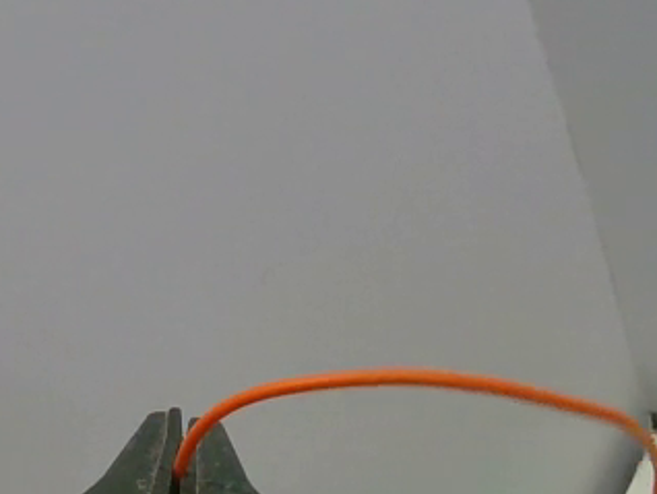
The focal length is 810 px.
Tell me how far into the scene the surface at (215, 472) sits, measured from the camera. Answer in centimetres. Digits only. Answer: 10.6
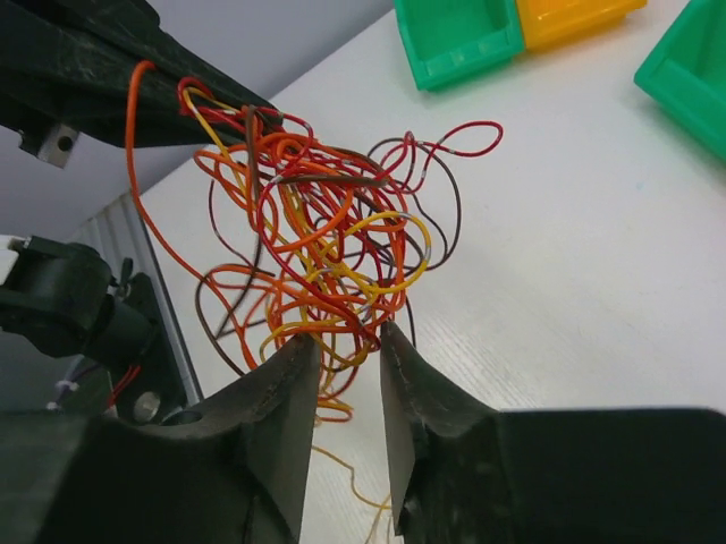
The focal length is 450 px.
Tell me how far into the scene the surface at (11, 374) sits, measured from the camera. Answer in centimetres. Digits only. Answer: 50.9
